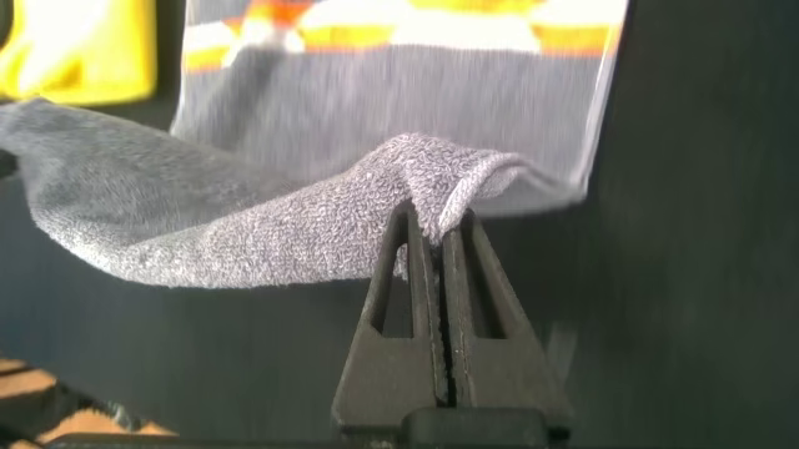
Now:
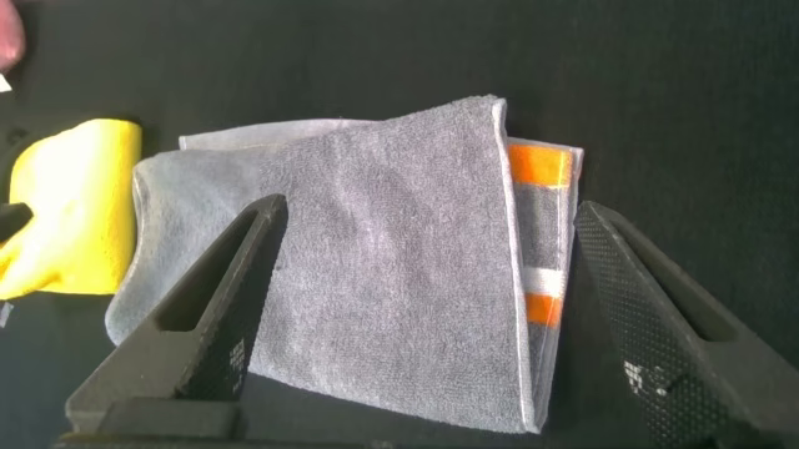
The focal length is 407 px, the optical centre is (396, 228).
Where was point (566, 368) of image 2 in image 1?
[618, 99]
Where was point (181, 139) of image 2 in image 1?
out of view
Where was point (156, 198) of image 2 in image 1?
out of view
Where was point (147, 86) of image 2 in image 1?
out of view
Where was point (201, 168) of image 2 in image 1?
out of view
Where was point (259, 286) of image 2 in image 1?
on the gripper
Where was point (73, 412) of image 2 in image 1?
on the gripper
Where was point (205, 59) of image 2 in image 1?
out of view
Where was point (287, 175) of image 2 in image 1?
out of view
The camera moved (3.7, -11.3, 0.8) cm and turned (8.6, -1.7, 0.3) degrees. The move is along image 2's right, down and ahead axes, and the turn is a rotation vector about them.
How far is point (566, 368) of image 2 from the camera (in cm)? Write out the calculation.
In image 1: (618, 99)
Lens distortion: small
Corrected for the turn = (618, 99) rotated by (-8.6, 1.7, -0.3) degrees = (625, 161)
Shift in y = 161 - 368 = -207 px
Pixels from centre = 161 - 228 = -67 px
Depth = (focal length × move down - pixels from centre × move ahead) / shift = (407 × (-11.3) - (-67) × 0.8) / (-207) = (-4599.1 - (-53.6)) / (-207) = -4545.5 / (-207) = 22.0 cm
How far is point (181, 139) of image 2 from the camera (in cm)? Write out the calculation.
In image 1: out of view, so can't triangulate
Depth ≈ 35.6 cm
